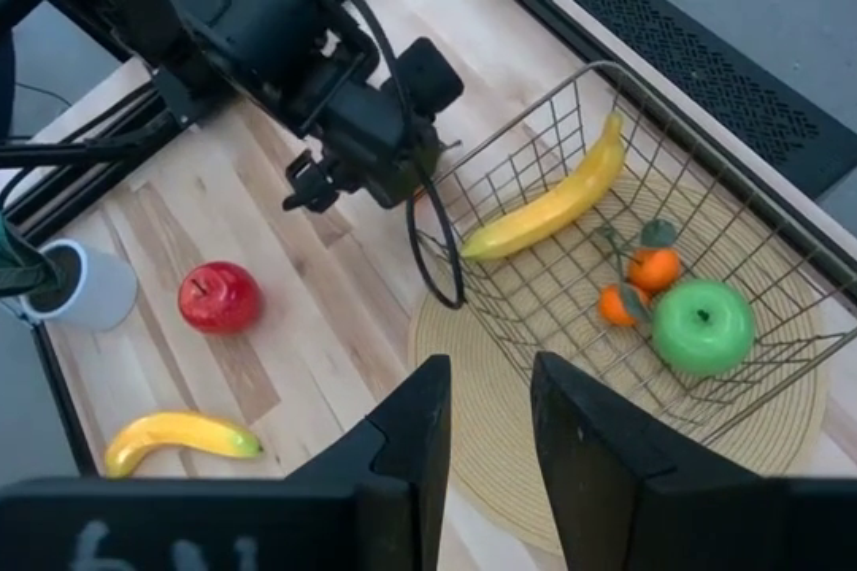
[INFO] the yellow banana horizontal side vs hand: Right
[INFO] remaining stroke from the gripper tips to the green apple: 26.9 centimetres
[INFO] sideways offset of the green apple from fingertips: 19.9 centimetres to the right
[INFO] TCP approach distance the yellow banana: 39.7 centimetres
